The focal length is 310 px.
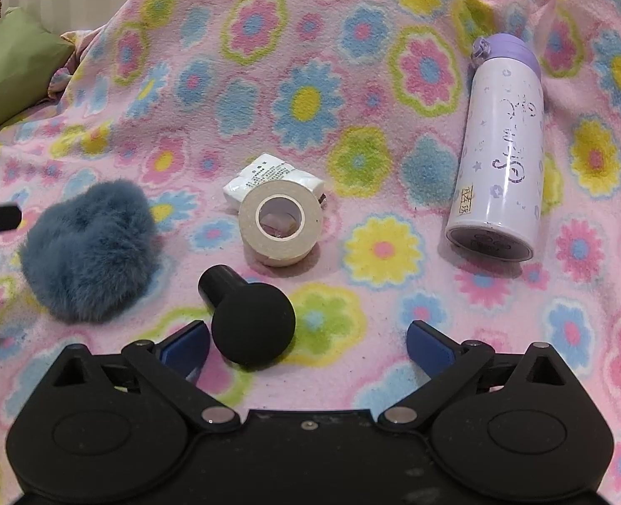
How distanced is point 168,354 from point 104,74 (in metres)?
0.402

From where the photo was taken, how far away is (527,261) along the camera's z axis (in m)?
0.179

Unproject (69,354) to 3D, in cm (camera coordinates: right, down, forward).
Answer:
(-7.1, 3.0, 6.7)

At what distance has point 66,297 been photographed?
0.118 meters

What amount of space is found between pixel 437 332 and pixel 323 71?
8.38 inches

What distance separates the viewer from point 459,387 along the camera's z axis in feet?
0.211

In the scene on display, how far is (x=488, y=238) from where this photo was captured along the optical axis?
0.170 meters

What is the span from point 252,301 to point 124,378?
6.3cm

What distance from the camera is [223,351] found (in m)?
0.126

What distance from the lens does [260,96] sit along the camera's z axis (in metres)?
0.245

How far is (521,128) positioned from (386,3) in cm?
14.6

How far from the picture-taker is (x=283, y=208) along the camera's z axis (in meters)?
0.180

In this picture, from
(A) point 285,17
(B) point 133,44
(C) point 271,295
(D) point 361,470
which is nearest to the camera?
(D) point 361,470

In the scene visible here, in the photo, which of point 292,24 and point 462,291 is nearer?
point 462,291

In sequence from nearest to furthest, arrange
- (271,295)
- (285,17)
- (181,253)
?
(271,295) → (181,253) → (285,17)

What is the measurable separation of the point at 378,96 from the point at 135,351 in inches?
8.87

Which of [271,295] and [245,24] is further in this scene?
[245,24]

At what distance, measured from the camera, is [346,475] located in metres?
0.042

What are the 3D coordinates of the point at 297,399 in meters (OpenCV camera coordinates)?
(-0.005, 0.062, 0.121)

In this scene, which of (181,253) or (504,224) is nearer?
(504,224)

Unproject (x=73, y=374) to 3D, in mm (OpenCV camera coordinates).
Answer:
(-69, 35, 65)

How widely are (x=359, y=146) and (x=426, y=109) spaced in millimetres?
60

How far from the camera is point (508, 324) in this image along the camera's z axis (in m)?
0.145
